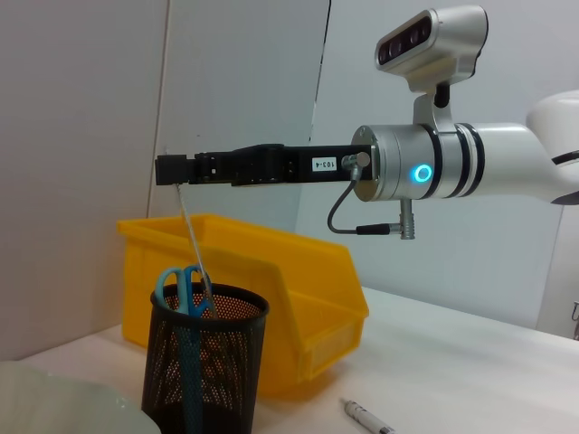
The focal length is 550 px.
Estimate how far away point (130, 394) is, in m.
0.454
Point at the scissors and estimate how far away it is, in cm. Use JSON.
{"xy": [187, 298], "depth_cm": 39.6}
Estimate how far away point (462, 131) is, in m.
0.424
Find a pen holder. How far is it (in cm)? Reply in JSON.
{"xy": [202, 372], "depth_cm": 35.8}
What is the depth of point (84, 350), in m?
0.522
